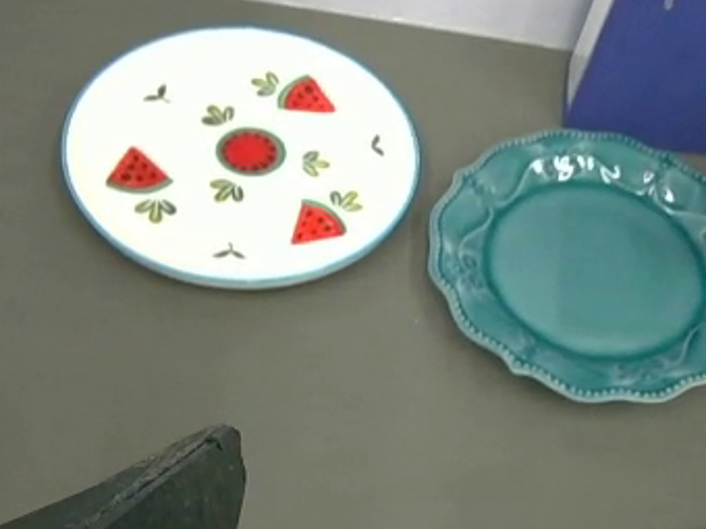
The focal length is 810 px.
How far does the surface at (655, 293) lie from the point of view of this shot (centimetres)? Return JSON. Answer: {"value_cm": 48.2}
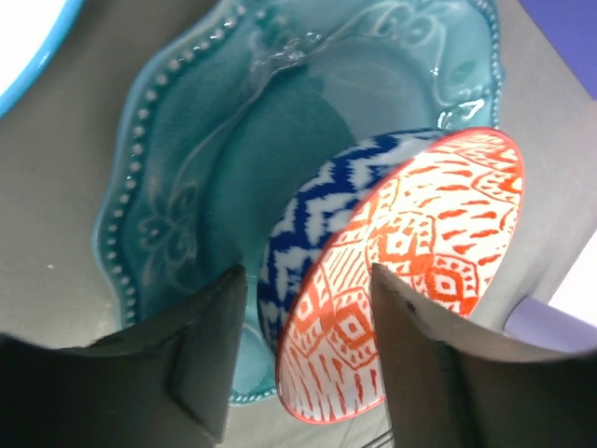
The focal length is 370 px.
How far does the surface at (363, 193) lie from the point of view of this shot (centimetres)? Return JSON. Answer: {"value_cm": 9.5}
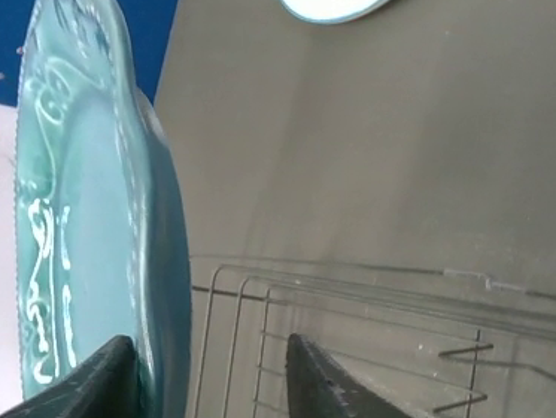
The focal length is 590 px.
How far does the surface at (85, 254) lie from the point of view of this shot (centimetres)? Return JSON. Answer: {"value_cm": 22.2}
